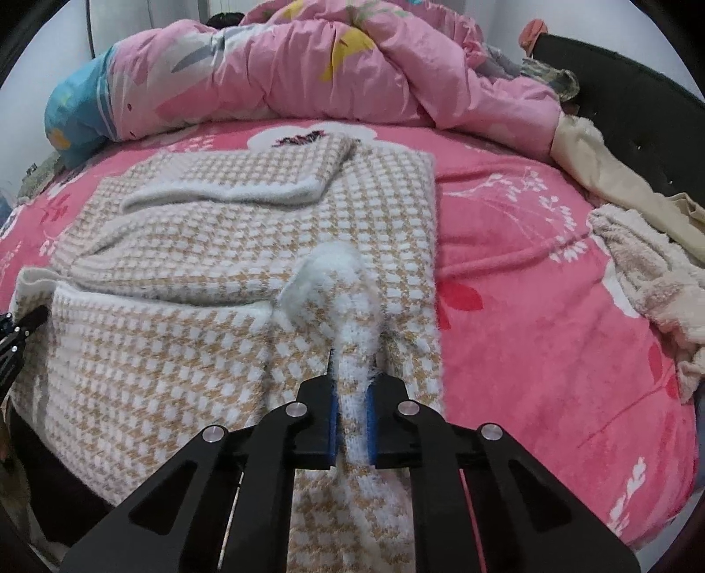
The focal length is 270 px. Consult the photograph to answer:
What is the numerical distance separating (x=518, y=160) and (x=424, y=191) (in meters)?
0.267

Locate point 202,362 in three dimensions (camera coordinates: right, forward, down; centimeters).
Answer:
(-8.6, 14.0, 4.2)

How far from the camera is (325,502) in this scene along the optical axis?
109 millimetres

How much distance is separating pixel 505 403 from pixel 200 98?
610mm

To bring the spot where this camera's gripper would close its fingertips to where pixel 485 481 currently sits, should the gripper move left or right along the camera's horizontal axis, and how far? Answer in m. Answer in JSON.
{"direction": "right", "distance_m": 0.033}

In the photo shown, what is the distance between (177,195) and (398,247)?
0.677ft

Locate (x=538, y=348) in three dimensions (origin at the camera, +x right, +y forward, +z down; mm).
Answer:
(143, 166, 43)

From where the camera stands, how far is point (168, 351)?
138mm

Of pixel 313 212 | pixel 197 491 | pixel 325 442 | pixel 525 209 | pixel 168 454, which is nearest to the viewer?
pixel 197 491

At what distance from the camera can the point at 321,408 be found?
8.1 centimetres

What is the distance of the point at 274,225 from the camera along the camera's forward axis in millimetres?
197

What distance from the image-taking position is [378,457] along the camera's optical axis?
0.211 ft

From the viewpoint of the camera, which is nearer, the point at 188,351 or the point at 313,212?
the point at 188,351

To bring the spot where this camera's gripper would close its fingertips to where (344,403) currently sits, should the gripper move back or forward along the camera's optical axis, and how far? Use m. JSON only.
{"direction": "back", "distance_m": 0.039}

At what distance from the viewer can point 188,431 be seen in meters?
0.121

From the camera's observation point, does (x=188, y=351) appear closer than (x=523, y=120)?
Yes

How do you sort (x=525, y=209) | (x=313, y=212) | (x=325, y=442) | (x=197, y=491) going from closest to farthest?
1. (x=197, y=491)
2. (x=325, y=442)
3. (x=313, y=212)
4. (x=525, y=209)

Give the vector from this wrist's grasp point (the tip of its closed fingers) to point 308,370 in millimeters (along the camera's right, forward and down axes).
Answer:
(-24, 15, 7)

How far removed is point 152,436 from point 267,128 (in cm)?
46.1

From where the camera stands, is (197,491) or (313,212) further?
(313,212)

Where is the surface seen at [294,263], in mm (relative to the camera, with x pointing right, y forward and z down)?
(-35, 169, -18)

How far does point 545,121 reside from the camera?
307 mm

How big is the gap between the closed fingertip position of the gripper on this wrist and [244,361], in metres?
0.062

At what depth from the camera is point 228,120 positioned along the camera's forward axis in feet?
1.401

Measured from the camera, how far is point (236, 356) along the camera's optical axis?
14.3 cm

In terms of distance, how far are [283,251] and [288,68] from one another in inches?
15.08

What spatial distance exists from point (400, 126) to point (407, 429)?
0.456 metres
